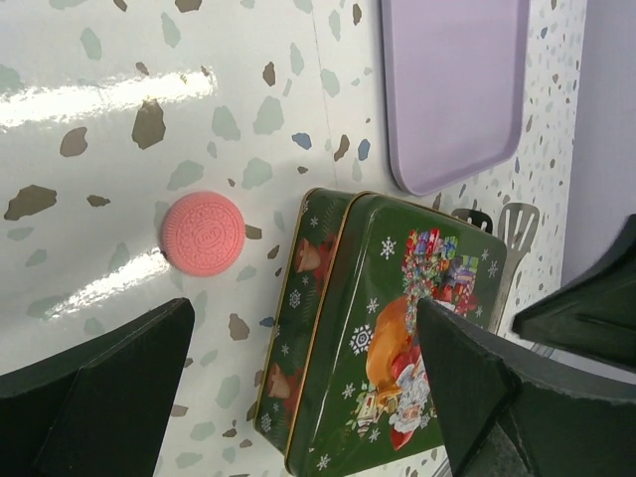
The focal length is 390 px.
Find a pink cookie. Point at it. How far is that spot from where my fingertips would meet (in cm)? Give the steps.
Where the fingertips would meet: at (302, 305), depth ~ 14.8 cm
Pink cookie: at (204, 226), depth ~ 20.3 cm
Forward = object depth - fingertip depth = 20.3 - 14.8 = 5.5 cm
Right of the fingertips ~ -5.5 cm
Down from the fingertips ~ -3.3 cm
Distance = sqrt(forward**2 + right**2 + down**2) = sqrt(5.5**2 + (-5.5)**2 + (-3.3)**2) = 8.4 cm
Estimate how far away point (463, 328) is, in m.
0.11
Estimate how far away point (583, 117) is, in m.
0.59
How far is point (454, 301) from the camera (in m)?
0.27
